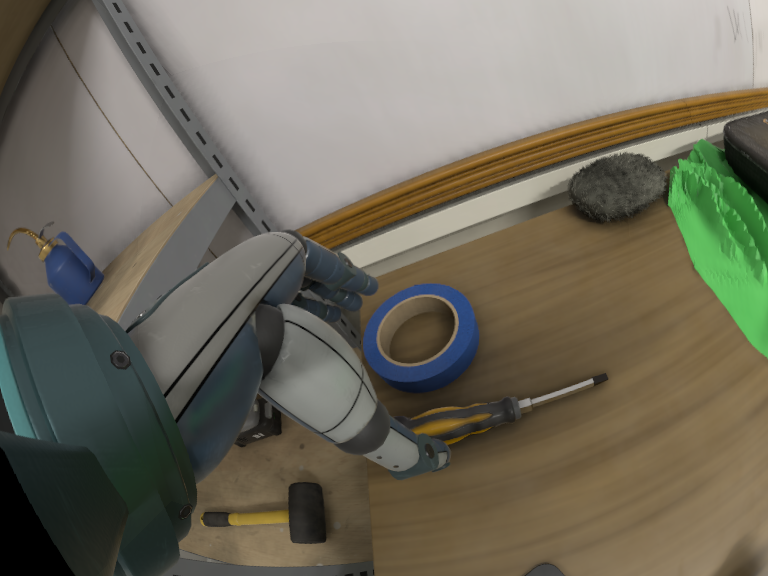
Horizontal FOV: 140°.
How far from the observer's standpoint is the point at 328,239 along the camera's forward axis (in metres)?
0.469

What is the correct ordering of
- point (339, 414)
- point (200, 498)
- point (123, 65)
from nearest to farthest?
1. point (339, 414)
2. point (123, 65)
3. point (200, 498)

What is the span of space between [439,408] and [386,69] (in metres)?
0.373

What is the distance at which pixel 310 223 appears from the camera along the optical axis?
462 millimetres

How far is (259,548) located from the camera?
15.62 inches

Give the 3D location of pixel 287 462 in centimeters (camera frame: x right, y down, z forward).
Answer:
(-18.1, 32.7, 50.9)

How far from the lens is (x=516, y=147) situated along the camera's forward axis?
384mm

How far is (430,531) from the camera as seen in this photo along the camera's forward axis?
0.187 m

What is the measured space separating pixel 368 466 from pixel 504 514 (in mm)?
123

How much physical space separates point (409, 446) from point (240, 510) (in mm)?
593

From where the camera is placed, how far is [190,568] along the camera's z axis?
0.123m

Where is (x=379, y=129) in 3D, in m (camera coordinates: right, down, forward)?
(-0.006, -0.206, 0.375)

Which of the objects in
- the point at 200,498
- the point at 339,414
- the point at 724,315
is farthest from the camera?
the point at 200,498

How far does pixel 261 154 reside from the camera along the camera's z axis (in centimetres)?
38.1

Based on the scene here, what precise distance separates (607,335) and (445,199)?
29.0cm

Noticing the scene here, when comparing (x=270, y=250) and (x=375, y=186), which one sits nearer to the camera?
(x=270, y=250)

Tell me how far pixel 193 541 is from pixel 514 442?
0.702 m

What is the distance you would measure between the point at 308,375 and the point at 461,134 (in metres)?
0.403

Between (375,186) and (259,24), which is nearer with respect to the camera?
(259,24)

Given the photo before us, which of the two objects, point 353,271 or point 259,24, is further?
point 259,24

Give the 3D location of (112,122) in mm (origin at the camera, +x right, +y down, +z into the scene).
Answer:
(-402, -245, 296)

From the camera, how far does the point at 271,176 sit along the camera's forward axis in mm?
405

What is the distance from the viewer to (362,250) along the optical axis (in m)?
0.481
